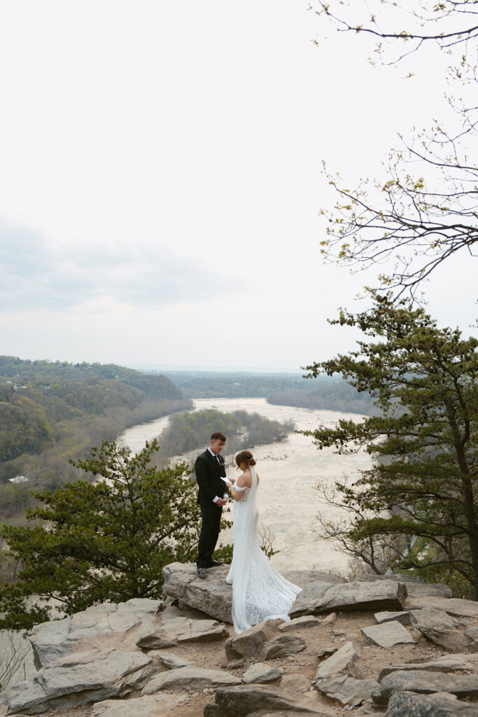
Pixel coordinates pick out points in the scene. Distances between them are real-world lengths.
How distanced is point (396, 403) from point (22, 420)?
4894 cm

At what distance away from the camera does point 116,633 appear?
17.3 feet

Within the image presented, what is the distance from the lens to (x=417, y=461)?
9359mm

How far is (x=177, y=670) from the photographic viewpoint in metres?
3.99

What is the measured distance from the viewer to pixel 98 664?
14.4ft

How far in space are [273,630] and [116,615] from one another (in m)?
2.27

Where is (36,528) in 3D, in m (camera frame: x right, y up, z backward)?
(-4.70, -3.93, -10.70)

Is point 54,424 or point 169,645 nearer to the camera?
point 169,645

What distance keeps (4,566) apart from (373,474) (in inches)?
876

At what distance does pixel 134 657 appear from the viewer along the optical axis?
4465 millimetres

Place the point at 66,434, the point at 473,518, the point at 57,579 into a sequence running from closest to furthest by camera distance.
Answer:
1. the point at 473,518
2. the point at 57,579
3. the point at 66,434

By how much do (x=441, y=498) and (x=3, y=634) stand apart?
20.3 meters

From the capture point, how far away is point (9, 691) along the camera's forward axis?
423 centimetres

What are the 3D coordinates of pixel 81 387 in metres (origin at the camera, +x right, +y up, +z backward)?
(-25.85, -4.77, -75.81)

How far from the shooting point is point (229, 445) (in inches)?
2050

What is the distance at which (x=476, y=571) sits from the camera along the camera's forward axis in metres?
7.81

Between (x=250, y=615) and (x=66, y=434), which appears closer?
(x=250, y=615)

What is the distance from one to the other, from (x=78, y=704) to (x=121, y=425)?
60.1 meters

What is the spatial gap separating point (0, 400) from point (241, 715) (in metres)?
59.0

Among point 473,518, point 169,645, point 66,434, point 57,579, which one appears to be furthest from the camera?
point 66,434

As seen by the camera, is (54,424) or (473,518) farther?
(54,424)

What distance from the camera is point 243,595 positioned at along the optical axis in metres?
5.21

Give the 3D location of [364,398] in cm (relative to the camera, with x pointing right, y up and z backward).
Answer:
(2096, -673, -7725)
